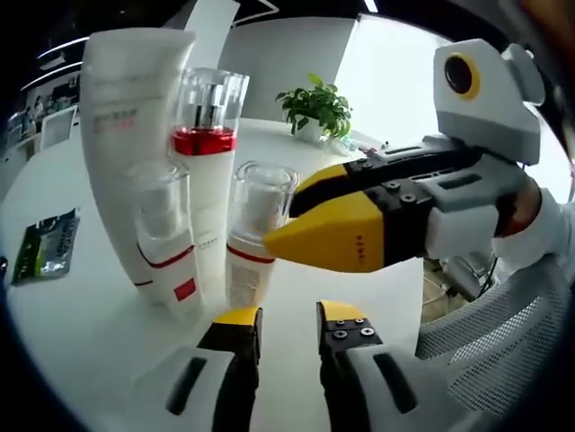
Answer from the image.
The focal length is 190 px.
| the spot at pixel [252, 139] z distance from camera (inches) | 26 |
| camera-to-spot at pixel [268, 92] distance (inches) | 95 |
| the spot at pixel [244, 178] distance from viewpoint (inches) | 3 |
